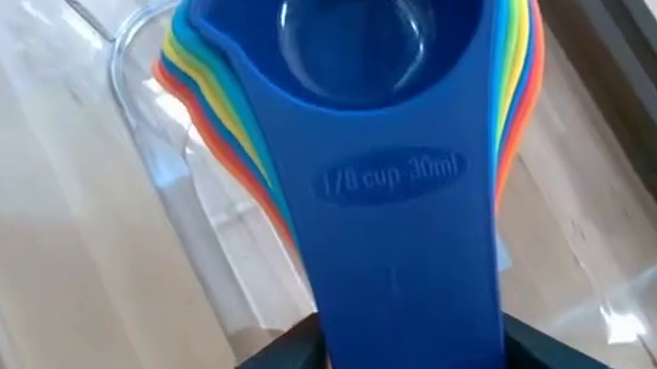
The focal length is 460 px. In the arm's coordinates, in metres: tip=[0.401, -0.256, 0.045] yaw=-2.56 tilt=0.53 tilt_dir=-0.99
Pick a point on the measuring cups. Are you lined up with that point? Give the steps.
Measuring cups: pixel (374, 122)
Going straight down, the gripper lands at: (412, 330)
Offset right in the image ≈ -0.010 m
Offset up in the image ≈ 0.034 m
Image right, in the arm's axes = (cos(yaw), sin(yaw)) = (cos(-2.56), sin(-2.56)) = (-0.836, -0.549)
Image up, in the arm's axes = (-sin(yaw), cos(yaw)) = (0.549, -0.836)
Move = offset right × image right + offset up × image up = -0.010 × (-0.836, -0.549) + 0.034 × (0.549, -0.836) = (0.027, -0.023) m
Goal = tip + move = (0.401, -0.256) + (0.027, -0.023) = (0.428, -0.279) m
Length of the move = √(0.027² + (-0.023)²) = 0.035 m
Lined up (within 0.02 m)? 0.035 ≥ 0.02, so no
